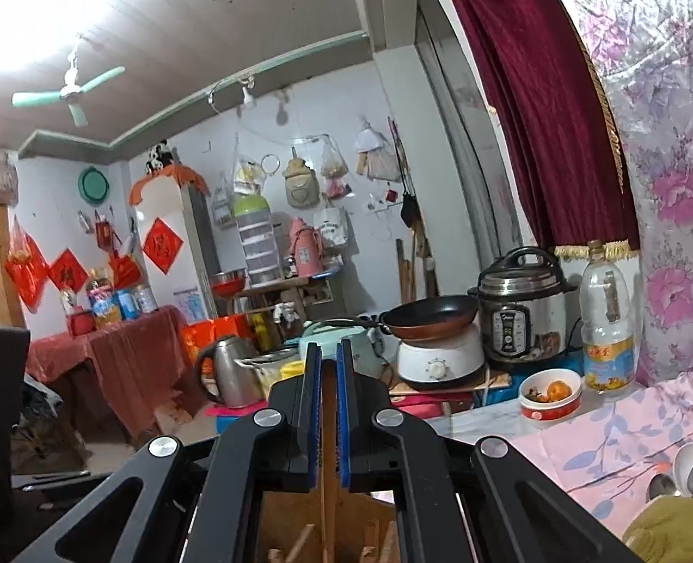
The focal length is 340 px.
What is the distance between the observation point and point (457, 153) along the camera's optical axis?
6.561 ft

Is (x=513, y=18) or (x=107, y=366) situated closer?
(x=513, y=18)

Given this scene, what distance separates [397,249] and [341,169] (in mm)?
702

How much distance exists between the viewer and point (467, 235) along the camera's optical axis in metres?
2.06

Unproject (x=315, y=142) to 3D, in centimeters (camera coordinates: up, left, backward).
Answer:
(101.9, 22.2, -231.2)

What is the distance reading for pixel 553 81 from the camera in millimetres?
550

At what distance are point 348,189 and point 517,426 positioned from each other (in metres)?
2.08

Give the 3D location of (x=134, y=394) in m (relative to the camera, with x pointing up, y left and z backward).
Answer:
(-0.628, 1.134, -1.476)

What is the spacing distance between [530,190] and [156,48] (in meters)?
1.98

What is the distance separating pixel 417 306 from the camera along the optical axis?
92.3 cm

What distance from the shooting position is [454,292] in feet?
7.03

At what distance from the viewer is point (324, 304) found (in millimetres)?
2206

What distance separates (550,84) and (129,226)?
324.0cm

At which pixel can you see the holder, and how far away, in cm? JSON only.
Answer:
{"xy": [275, 529], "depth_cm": 23.3}

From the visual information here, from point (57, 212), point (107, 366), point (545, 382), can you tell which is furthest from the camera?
point (57, 212)

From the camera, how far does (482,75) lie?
2.868 ft

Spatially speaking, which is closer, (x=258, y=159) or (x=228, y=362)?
(x=228, y=362)

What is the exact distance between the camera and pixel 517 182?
86.7 centimetres
